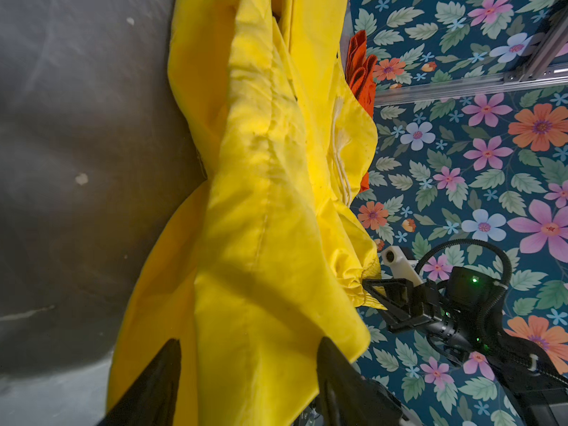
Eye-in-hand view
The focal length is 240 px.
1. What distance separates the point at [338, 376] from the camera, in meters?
Approximately 0.074 meters.
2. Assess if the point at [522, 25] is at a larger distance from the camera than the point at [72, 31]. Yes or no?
Yes.
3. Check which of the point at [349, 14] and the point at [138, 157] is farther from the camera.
The point at [349, 14].
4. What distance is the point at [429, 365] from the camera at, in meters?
Approximately 0.714 meters.
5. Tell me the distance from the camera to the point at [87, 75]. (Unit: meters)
Approximately 0.089 meters.
